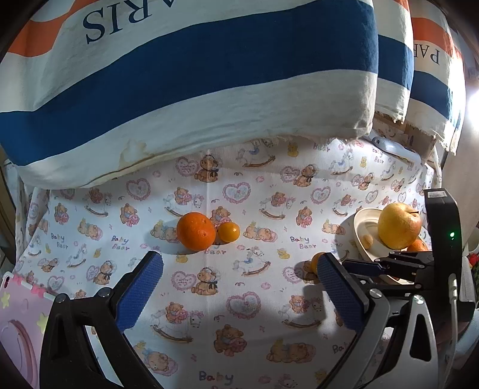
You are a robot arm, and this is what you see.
[request] need width of the tangerine located at (x=195, y=230)
Measure in metres.
[reply] 0.048 m
[request] Which sits closer to the camera, the bear-print cloth or the tangerine located at (x=195, y=230), in this frame?
[reply] Looks like the bear-print cloth.
[request] Say the depth of the plate. Measure in metres.
[reply] It's roughly 0.296 m from the lens.
[request] What gripper opening do I need for the smaller orange fruit located at (x=228, y=231)? Measure in metres.
[reply] roughly 0.029 m
